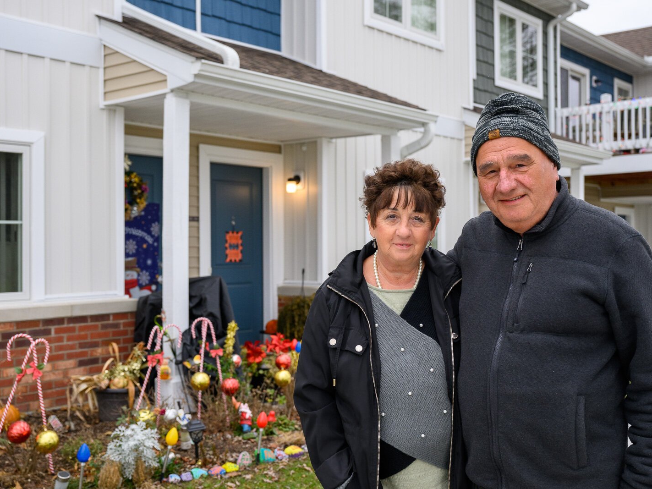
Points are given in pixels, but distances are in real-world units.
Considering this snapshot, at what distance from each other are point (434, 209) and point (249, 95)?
363 centimetres

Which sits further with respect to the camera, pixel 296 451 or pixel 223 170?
pixel 223 170

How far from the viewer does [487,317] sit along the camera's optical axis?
1.99 m

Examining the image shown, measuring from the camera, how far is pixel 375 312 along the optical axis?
7.28 feet

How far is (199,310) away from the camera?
5700 millimetres

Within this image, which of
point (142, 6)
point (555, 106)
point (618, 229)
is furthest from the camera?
point (555, 106)

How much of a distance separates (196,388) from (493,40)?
8002 millimetres

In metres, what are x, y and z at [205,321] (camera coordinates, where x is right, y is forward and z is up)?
(-0.93, 5.18, -0.59)

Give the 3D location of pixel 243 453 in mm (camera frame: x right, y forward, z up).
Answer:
(-544, 4399, -1369)

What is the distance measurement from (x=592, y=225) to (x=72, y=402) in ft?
15.3

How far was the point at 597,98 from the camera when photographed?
599 inches

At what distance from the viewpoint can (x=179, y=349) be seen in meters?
5.36

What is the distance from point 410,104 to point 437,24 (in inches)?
98.3

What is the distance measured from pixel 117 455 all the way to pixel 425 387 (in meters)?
2.43

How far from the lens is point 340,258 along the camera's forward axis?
7833 mm

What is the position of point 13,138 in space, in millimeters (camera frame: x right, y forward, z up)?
(-2428, 5211, 824)

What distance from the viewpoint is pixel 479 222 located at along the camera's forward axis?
88.2 inches

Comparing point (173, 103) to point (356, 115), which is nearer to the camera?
point (173, 103)

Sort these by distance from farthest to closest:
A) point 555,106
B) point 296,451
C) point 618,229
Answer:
point 555,106
point 296,451
point 618,229

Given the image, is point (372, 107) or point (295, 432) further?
point (372, 107)

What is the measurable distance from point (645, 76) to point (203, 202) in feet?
45.6

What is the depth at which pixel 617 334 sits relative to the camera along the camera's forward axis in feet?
6.00

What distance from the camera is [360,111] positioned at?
21.6 feet
